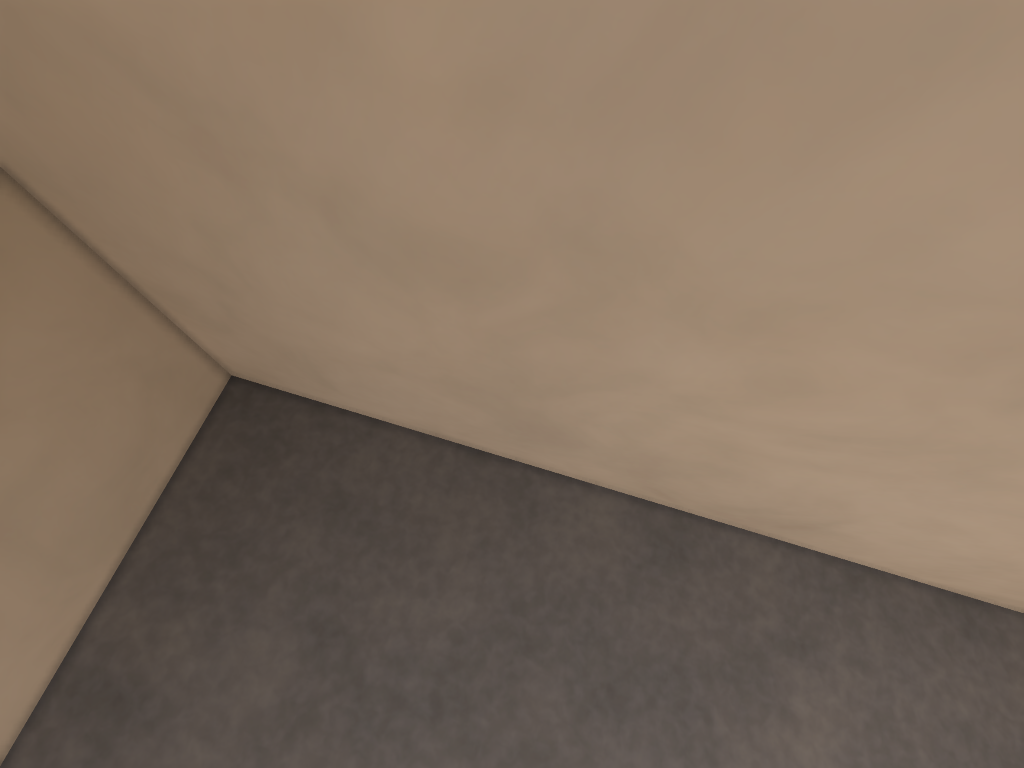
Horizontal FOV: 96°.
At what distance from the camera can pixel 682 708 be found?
58.21 inches

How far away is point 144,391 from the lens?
4.532 ft

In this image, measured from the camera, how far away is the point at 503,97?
0.49m

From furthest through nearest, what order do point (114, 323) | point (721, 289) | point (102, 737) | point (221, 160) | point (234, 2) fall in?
point (102, 737) > point (114, 323) > point (221, 160) > point (721, 289) > point (234, 2)

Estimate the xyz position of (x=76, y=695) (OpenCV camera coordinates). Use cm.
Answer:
(-126.0, 90.1, 134.5)

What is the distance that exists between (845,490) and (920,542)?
0.44m

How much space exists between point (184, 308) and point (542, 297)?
107.9 centimetres

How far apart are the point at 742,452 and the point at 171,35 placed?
124.7 centimetres

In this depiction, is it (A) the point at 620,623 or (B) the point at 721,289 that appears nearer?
(B) the point at 721,289

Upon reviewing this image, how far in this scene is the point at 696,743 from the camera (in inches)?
56.89

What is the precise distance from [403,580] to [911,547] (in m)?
1.58

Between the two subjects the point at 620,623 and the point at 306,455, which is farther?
the point at 306,455

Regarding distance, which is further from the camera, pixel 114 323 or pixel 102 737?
pixel 102 737

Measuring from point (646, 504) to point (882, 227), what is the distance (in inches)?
54.10

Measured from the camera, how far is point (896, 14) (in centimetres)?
34.6

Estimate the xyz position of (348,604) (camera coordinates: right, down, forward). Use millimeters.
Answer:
(-529, 713, 1503)

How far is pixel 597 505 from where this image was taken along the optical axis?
1.71 metres

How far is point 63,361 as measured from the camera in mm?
1115

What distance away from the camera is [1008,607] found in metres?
1.69

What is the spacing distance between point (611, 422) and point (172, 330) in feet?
4.38

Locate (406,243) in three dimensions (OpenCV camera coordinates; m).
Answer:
(-0.171, -0.228, 0.753)

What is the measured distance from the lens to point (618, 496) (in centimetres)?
172.7

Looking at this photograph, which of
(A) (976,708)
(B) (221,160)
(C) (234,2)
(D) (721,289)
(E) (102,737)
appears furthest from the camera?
(A) (976,708)
